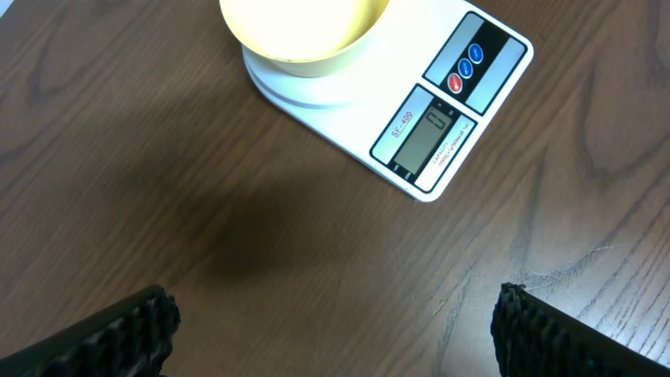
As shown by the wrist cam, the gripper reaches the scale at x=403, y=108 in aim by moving up.
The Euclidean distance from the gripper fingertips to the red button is twenty-two centimetres.
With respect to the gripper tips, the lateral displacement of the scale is five centimetres right.
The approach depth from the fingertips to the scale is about nineteen centimetres.
